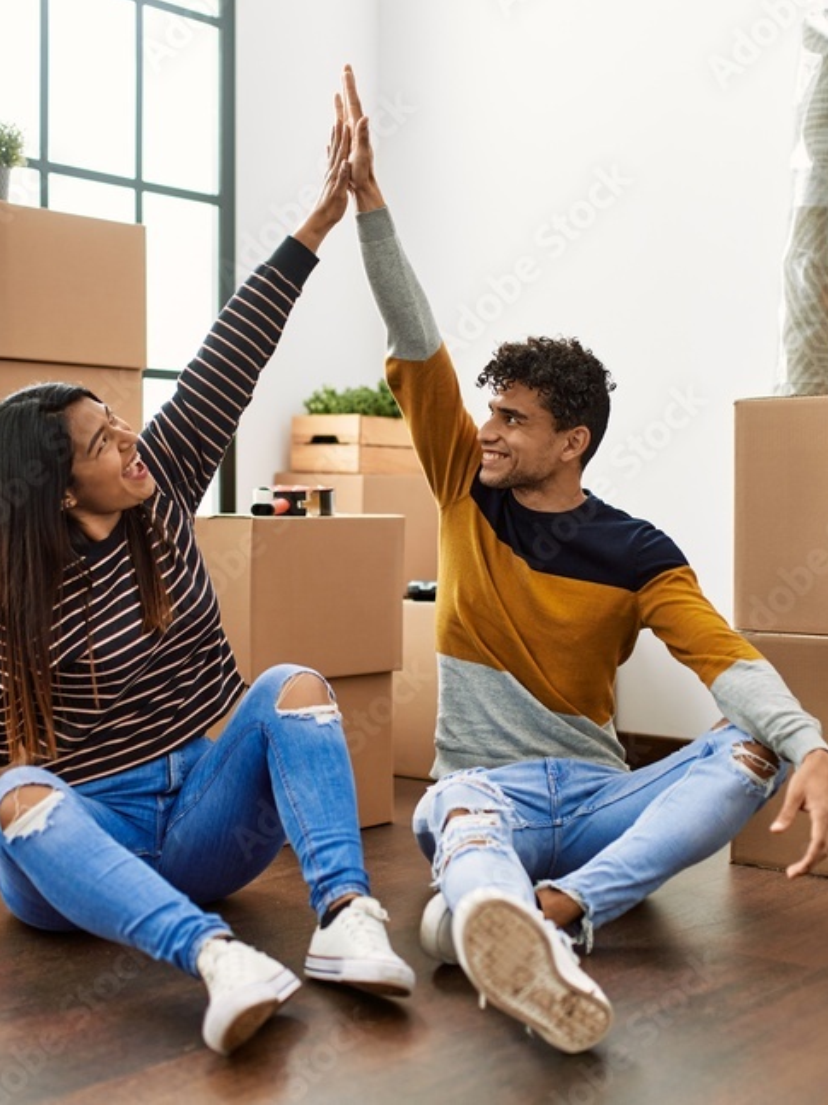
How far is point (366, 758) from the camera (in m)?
3.04
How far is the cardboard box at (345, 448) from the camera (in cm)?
412.5
